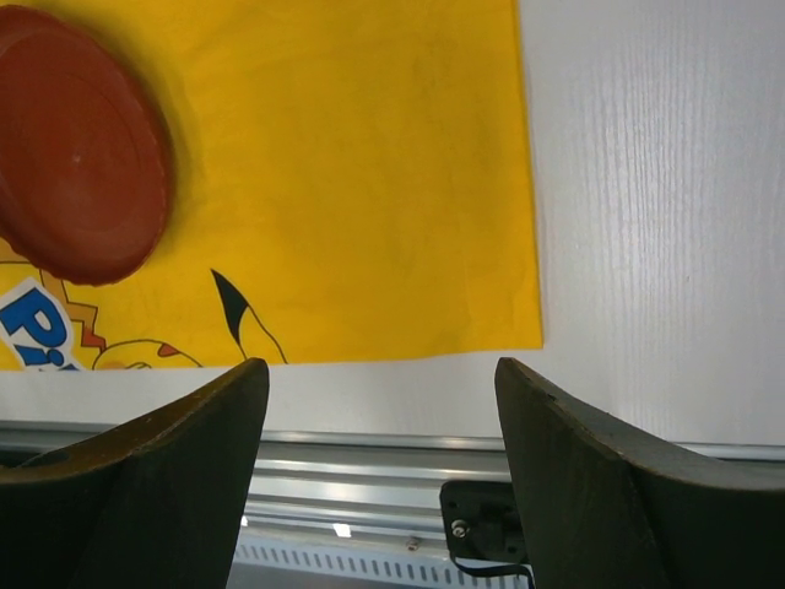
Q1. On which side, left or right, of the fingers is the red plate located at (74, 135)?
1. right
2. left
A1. 2. left

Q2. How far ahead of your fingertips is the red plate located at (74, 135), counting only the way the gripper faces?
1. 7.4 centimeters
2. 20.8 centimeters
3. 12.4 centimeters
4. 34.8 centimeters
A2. 2. 20.8 centimeters

